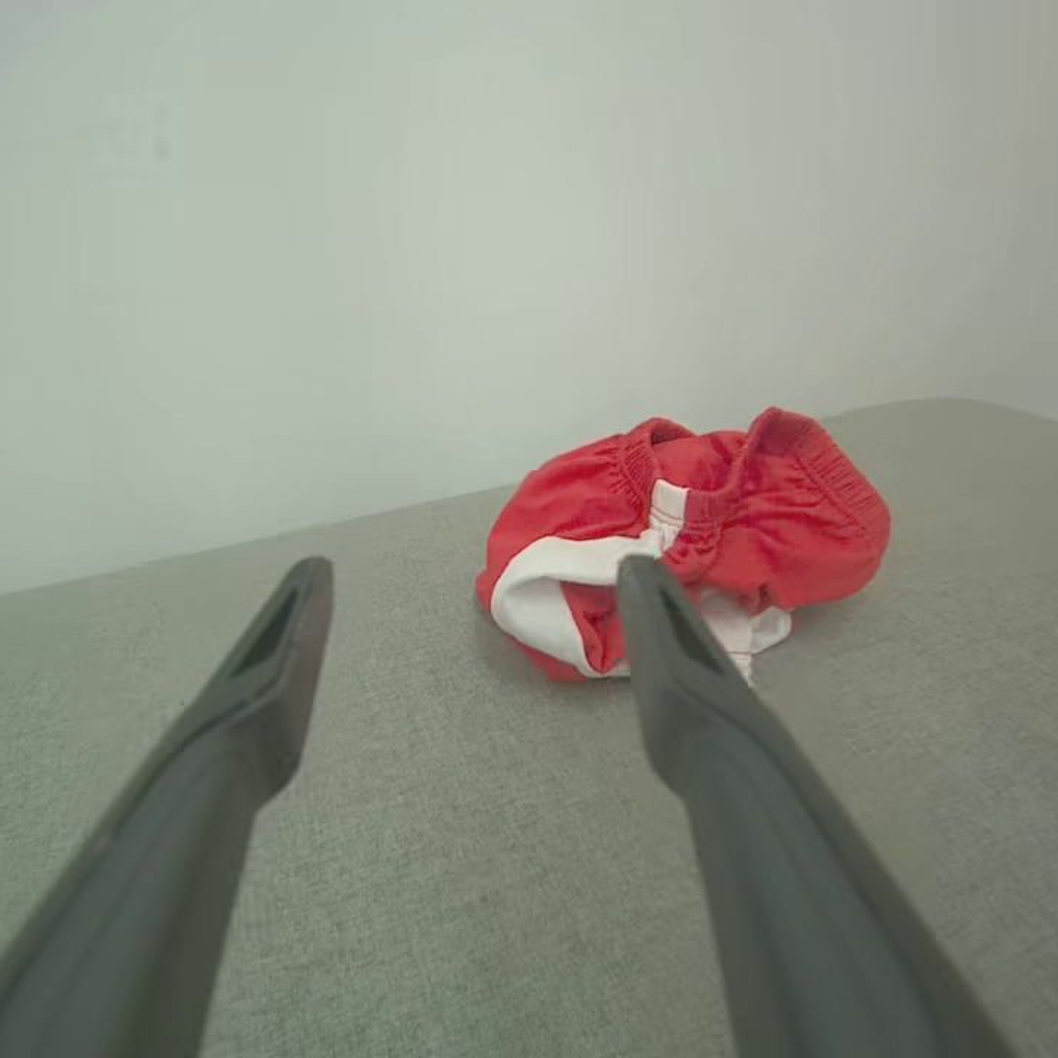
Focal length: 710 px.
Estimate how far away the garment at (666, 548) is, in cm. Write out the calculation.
Physical size ≈ 17.6 cm
Edges: (487, 564), (890, 529)
Size in pixels = √((890 − 487)² + (564 − 529)²) = 405 px
Distance = focal length × physical size / size in pixels = 710 × 17.6 / 405 = 30.9 cm
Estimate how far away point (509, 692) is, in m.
0.300
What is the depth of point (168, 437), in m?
0.586
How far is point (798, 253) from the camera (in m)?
0.697
